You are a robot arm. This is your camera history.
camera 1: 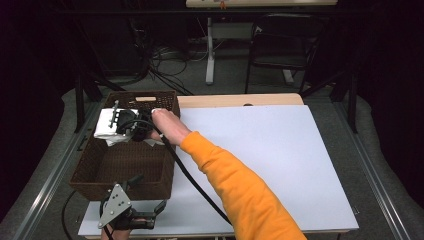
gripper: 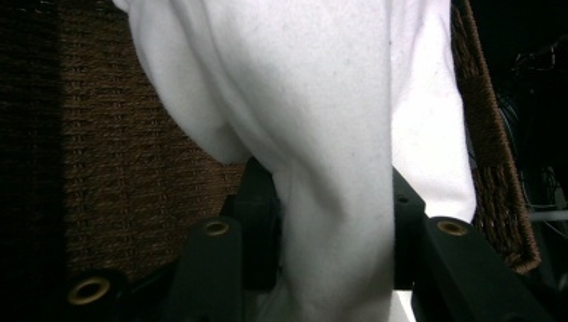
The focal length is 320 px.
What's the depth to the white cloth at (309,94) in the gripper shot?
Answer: 6.5 cm
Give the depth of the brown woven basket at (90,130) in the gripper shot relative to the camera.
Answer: 24.2 cm
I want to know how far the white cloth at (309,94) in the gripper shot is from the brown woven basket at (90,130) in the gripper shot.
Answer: 23.3 cm
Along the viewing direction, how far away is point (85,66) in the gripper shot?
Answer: 24.9 cm
